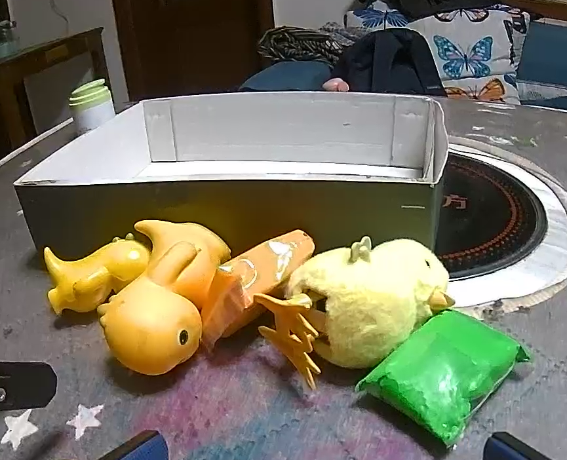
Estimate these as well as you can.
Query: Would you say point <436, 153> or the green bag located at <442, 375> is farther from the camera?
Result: point <436, 153>
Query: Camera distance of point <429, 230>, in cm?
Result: 25.1 cm
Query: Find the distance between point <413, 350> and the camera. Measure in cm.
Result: 20.2 cm
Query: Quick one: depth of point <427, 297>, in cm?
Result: 21.6 cm
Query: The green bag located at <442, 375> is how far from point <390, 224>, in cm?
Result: 9.1 cm
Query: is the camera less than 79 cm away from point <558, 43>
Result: no
